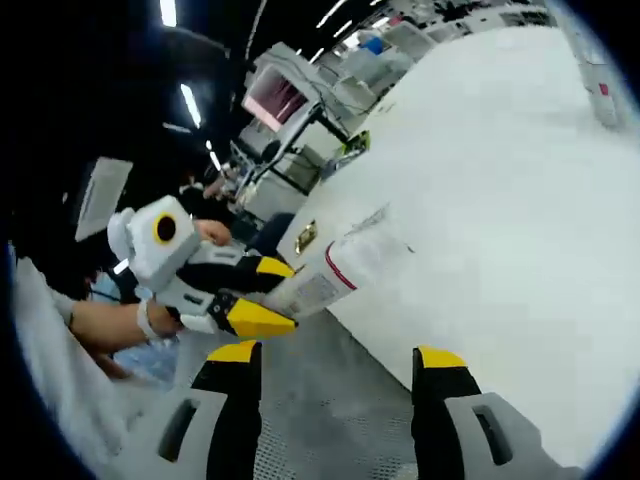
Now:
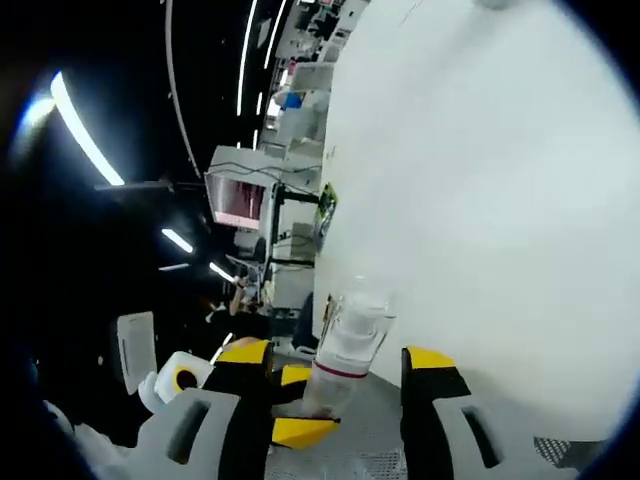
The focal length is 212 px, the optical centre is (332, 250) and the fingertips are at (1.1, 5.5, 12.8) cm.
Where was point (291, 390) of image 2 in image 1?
[261, 282]
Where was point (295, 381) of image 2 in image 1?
[271, 273]
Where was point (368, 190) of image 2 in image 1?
[402, 157]
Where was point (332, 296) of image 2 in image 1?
[317, 222]
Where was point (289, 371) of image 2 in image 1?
[269, 261]
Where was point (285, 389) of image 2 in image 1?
[257, 277]
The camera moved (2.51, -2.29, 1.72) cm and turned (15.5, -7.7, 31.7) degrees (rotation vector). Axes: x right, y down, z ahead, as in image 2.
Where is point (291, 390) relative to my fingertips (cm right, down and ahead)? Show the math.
In image 1: (261, 282)
Lens distortion: too large to triangulate
Estimated depth ≈ 13.8 cm
Right of the camera ≈ -3.2 cm
Down from the camera ≈ 11.0 cm
From the fingertips = (right, down, depth) - fingertips = (-3.2, 11.0, 13.8) - (1.1, 5.5, 12.8) = (-4.3, 5.5, 1.0) cm
Between the fingers? no
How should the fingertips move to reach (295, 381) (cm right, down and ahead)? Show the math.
In image 1: (271, 273)
Lens distortion: too large to triangulate
Estimated depth ≈ 13.9 cm
Right of the camera ≈ -2.9 cm
Down from the camera ≈ 10.1 cm
From the fingertips = (right, down, depth) - fingertips = (-2.9, 10.1, 13.9) - (1.1, 5.5, 12.8) = (-4.0, 4.6, 1.1) cm
Between the fingers? no
